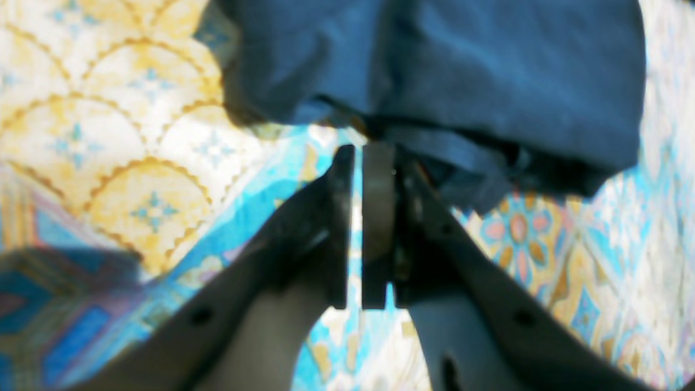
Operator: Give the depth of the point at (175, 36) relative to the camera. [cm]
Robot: 13.2 cm
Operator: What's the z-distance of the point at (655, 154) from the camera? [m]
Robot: 0.306 m
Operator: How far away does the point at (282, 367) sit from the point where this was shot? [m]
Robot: 0.085 m
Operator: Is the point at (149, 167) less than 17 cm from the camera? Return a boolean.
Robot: true
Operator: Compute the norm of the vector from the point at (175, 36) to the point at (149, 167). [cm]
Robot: 4.5 cm
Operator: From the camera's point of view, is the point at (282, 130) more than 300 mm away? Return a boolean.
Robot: false
